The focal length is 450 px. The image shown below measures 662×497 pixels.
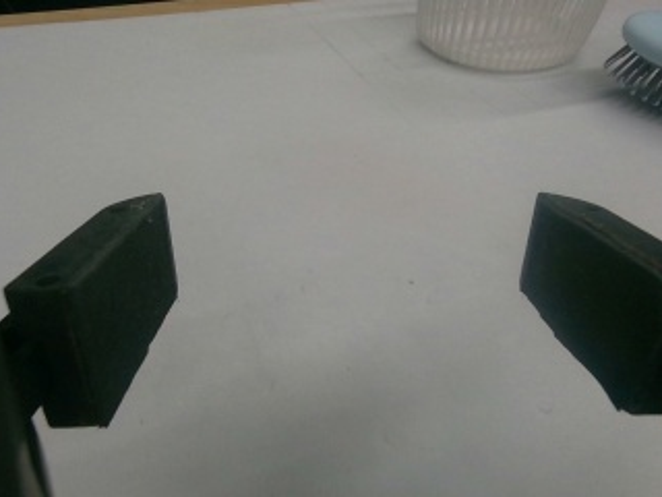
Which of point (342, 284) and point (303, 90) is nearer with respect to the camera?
point (342, 284)

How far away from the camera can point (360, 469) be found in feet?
0.415

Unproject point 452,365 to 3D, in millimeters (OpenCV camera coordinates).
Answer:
(41, 39, 151)

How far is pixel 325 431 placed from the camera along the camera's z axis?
5.26 inches

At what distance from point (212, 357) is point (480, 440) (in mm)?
89

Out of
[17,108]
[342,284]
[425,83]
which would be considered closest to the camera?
[342,284]

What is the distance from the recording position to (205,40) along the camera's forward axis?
1.094 feet

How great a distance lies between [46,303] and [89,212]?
14.7cm

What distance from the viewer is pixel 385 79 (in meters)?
0.299

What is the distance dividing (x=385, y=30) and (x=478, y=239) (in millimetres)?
240

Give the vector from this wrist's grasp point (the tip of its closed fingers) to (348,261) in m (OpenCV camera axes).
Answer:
(0.003, 0.010, 0.075)

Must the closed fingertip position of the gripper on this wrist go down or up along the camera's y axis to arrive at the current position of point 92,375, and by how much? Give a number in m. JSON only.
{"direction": "down", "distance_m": 0.025}

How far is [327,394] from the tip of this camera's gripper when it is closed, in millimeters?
62

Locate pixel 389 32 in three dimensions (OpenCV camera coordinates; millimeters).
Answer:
(47, -174, 360)

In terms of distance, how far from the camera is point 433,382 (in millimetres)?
147

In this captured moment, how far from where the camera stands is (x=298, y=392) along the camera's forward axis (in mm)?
142

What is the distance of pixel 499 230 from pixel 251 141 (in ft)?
0.439

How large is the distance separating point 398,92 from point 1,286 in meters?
0.236

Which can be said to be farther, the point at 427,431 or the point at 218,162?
the point at 218,162

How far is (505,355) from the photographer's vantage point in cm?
15.6

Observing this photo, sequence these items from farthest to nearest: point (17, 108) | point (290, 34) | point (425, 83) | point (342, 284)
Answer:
point (290, 34) > point (425, 83) > point (17, 108) > point (342, 284)

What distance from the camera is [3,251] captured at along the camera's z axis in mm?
177

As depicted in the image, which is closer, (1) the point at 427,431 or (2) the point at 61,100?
(1) the point at 427,431

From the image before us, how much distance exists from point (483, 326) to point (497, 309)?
0.011m

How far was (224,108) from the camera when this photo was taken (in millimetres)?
264

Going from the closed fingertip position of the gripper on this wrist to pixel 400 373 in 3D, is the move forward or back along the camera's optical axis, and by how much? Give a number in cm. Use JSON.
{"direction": "forward", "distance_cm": 4.1}

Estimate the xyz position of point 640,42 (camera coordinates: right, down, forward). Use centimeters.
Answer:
(19.1, -12.7, 27.5)
